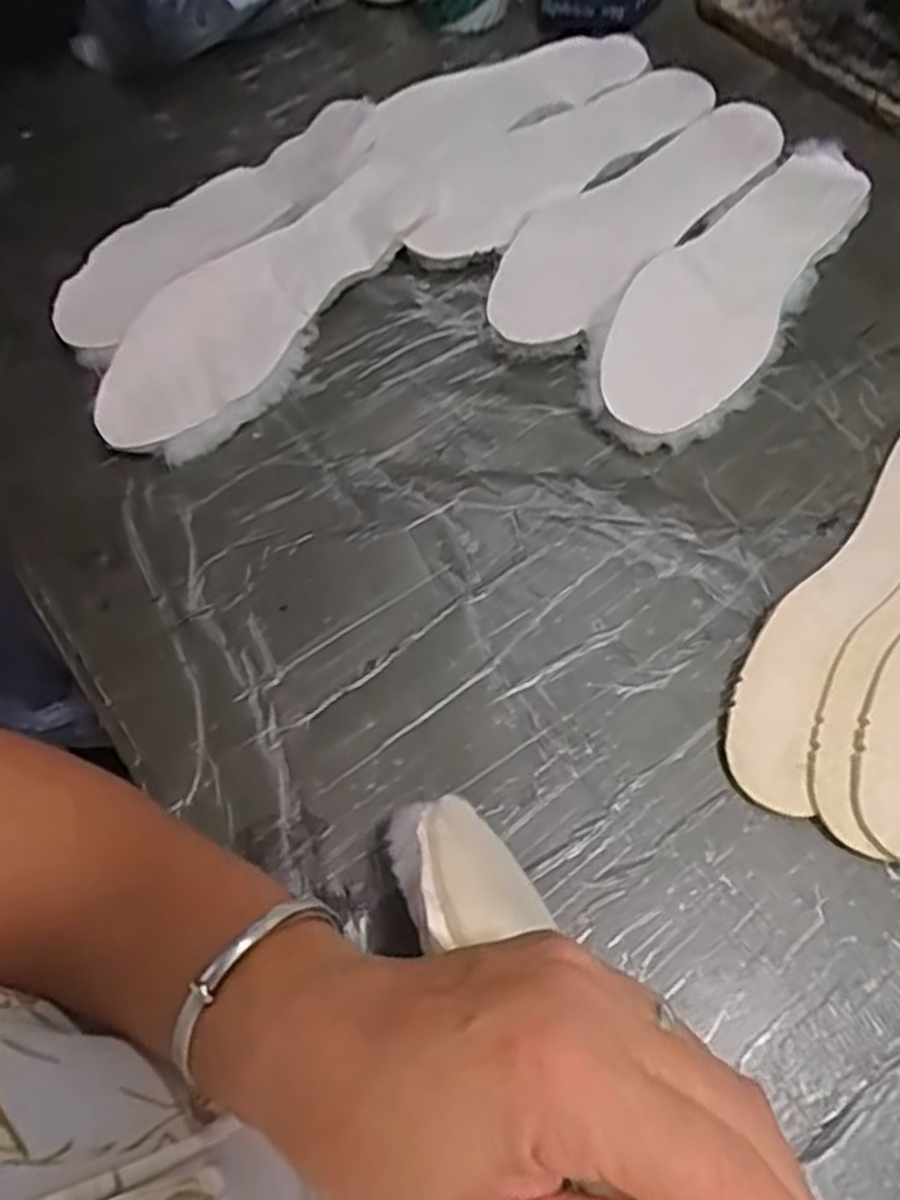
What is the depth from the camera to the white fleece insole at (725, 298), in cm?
52.3
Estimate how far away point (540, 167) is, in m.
0.579
